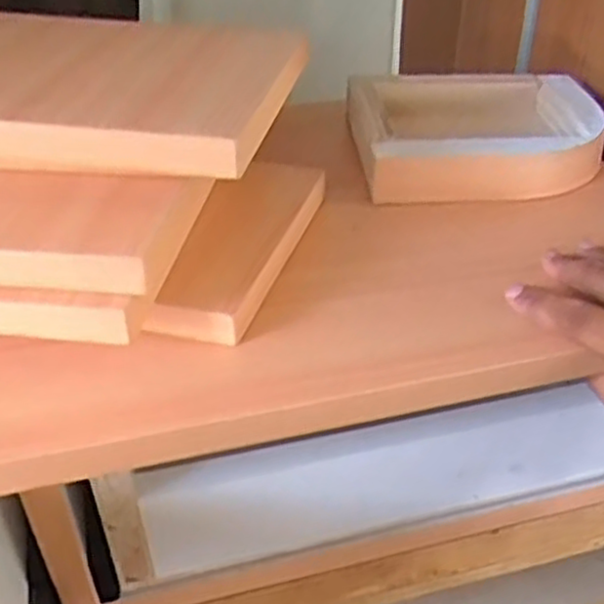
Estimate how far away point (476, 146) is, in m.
0.493
